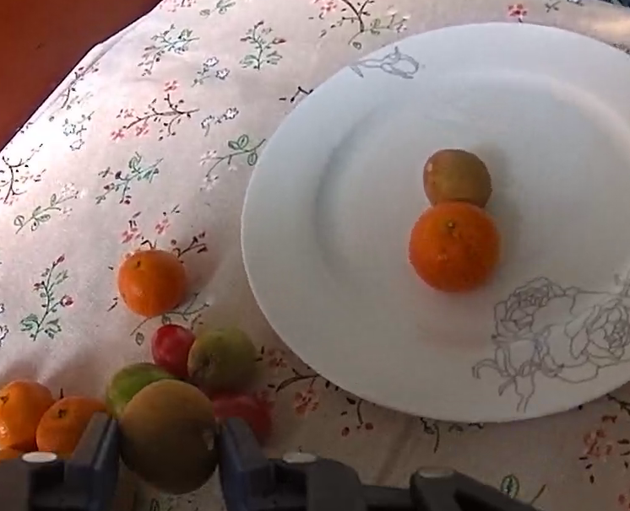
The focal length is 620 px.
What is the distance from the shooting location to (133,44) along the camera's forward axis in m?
0.439

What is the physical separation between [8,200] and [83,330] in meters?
0.147

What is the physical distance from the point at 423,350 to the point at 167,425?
113 millimetres

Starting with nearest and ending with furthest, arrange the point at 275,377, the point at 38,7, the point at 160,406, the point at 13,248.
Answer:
the point at 160,406 < the point at 275,377 < the point at 13,248 < the point at 38,7

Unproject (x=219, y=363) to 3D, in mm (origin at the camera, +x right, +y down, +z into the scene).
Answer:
(-34, 39, 221)

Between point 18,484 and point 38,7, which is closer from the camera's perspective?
point 18,484

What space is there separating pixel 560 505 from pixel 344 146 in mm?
184

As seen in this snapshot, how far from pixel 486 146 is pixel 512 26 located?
76mm

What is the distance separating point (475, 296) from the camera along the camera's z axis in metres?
0.228

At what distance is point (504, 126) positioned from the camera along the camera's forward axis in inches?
10.83

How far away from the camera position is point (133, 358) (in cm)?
26.3

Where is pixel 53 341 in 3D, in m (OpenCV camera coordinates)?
(-0.125, 0.042, 0.282)

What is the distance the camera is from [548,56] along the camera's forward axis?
28.2 centimetres

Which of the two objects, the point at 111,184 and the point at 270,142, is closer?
the point at 270,142

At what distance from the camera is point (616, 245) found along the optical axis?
0.222 m

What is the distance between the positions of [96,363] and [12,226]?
14.1 cm

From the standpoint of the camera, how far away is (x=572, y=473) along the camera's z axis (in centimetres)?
18.3

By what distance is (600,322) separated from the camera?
0.658ft

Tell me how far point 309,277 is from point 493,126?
0.368 ft

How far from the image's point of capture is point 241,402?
8.55 inches

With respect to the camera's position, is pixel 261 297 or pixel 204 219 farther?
pixel 204 219

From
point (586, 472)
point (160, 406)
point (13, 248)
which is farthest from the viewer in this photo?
point (13, 248)

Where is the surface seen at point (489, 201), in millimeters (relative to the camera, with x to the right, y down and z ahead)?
(73, -22, 253)
